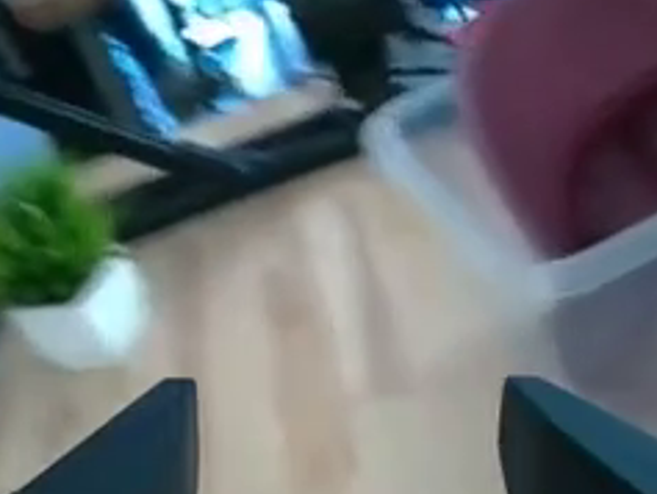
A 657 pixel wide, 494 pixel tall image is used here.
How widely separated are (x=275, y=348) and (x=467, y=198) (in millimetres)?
193

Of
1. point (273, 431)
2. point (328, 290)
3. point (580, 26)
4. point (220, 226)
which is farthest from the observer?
point (220, 226)

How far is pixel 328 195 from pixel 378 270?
0.406 ft

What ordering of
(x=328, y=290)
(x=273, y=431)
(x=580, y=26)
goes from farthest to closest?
(x=328, y=290), (x=273, y=431), (x=580, y=26)

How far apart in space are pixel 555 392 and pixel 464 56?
0.40 m

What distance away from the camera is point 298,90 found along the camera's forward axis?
86.8 cm

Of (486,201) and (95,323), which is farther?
(95,323)

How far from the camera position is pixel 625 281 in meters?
0.37

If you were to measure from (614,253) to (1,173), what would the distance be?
42.5cm

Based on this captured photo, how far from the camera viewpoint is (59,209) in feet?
1.97

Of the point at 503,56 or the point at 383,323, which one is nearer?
the point at 503,56

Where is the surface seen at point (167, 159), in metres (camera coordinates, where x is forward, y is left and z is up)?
(0.761, 0.137, 0.073)

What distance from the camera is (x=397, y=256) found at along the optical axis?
0.64 meters

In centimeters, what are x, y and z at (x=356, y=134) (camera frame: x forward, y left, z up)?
(76.3, -2.2, 9.4)

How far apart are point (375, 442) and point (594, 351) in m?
0.16

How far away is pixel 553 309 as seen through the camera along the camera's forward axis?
375 millimetres

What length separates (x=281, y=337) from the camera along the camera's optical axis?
0.61m

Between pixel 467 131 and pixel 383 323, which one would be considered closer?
pixel 467 131

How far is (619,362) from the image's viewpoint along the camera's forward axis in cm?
40.6

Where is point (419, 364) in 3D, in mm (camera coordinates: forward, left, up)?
(546, -54, -71)

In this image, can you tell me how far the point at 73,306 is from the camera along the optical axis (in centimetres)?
61.1

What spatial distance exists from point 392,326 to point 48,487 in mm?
514

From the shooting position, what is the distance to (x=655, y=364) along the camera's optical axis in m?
0.41
